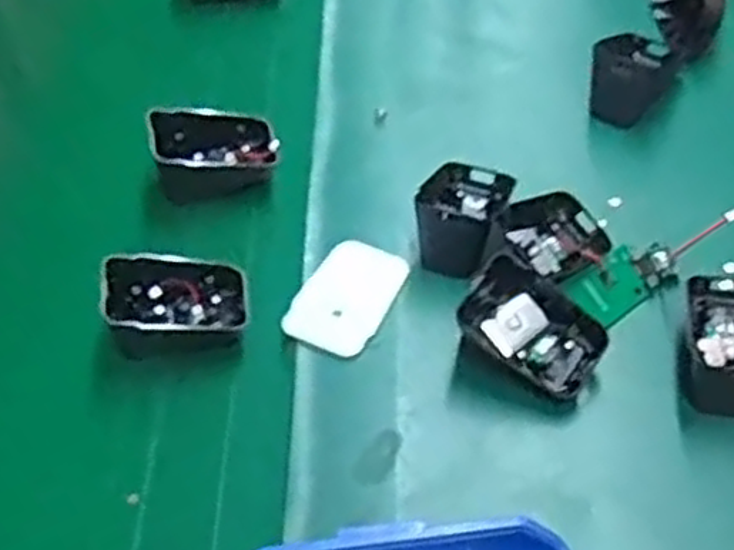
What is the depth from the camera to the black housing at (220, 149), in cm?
53.1
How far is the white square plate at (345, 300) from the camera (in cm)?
48.6
